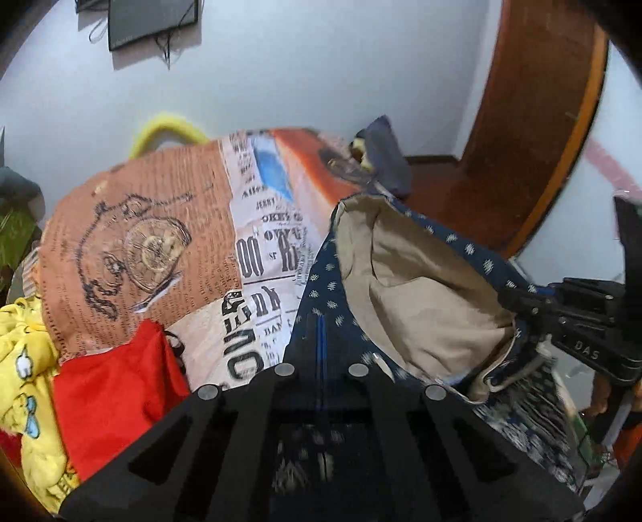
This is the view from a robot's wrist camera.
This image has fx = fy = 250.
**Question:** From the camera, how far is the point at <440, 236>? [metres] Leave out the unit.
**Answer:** 0.233

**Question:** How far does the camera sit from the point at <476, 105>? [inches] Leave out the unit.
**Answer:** 53.4

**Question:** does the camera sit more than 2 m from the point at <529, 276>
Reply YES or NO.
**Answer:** NO

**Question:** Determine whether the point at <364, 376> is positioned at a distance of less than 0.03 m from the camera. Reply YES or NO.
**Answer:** NO

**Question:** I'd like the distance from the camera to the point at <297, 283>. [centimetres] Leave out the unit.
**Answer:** 32.4

